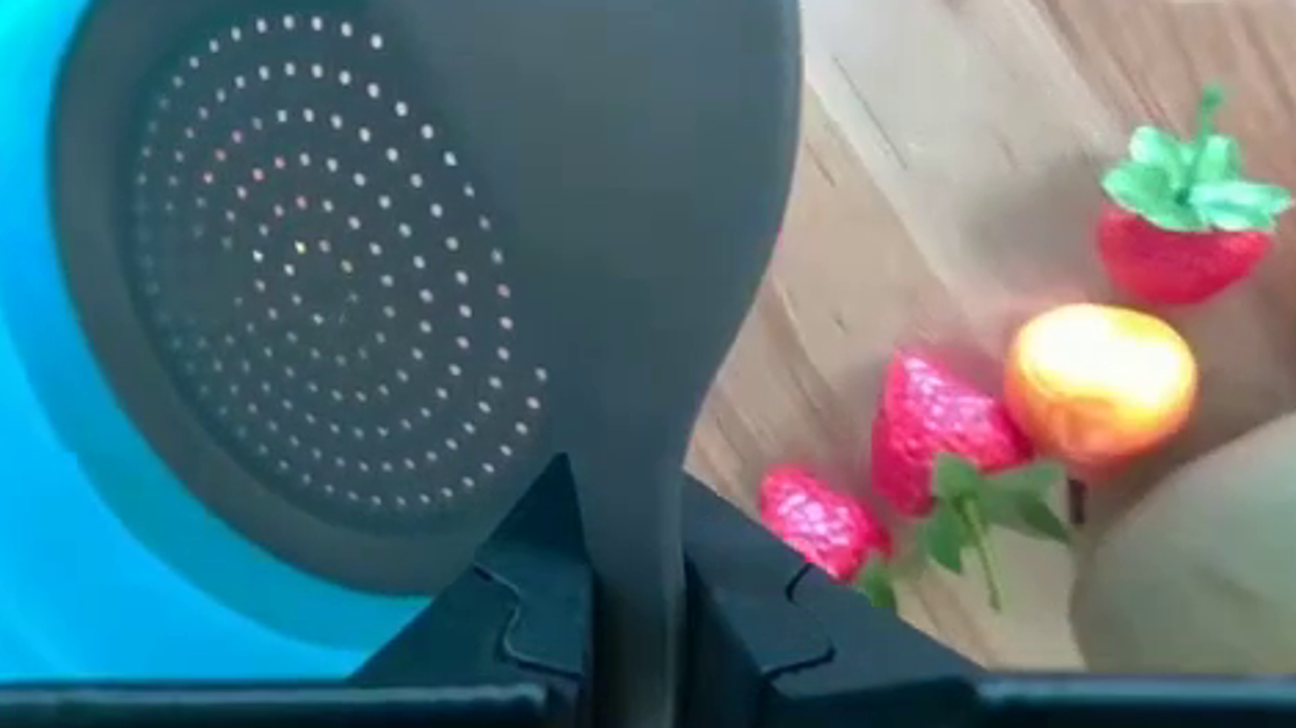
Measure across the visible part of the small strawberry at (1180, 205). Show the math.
Real size ≈ 3.2 cm
Opposite edges: (1133, 135), (1231, 282)
Size in pixels = √((1231 − 1133)² + (282 − 135)²) = 177 px
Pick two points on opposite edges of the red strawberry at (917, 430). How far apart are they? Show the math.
Real size ≈ 2.5 cm
Opposite edges: (872, 454), (985, 395)
Size in pixels = √((985 − 872)² + (454 − 395)²) = 127 px
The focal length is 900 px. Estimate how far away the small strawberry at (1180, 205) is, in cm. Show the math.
Depth = focal length × real size ÷ size in pixels = 900 × 3.2 ÷ 177 = 16.3 cm
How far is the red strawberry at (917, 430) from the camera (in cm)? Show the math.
Depth = focal length × real size ÷ size in pixels = 900 × 2.5 ÷ 127 = 17.7 cm
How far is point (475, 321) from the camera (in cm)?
14.4
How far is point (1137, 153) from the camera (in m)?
0.165
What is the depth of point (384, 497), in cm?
16.5
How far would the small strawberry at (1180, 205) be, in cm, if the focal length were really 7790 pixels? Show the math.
Depth = focal length × real size ÷ size in pixels = 7790 × 3.2 ÷ 177 = 140.8 cm
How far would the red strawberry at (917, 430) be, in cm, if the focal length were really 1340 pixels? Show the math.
Depth = focal length × real size ÷ size in pixels = 1340 × 2.5 ÷ 127 = 26.4 cm
